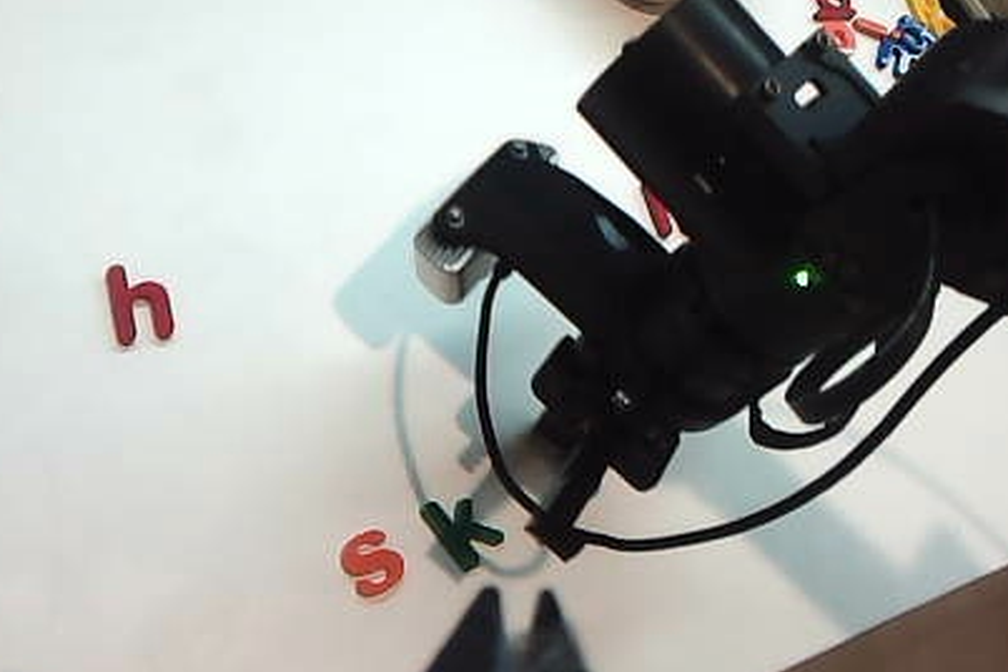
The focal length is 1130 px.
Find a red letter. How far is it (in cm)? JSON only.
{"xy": [372, 567], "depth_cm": 43.7}
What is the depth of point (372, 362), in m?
0.477
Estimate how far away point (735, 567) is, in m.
0.505
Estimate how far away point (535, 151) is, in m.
0.431
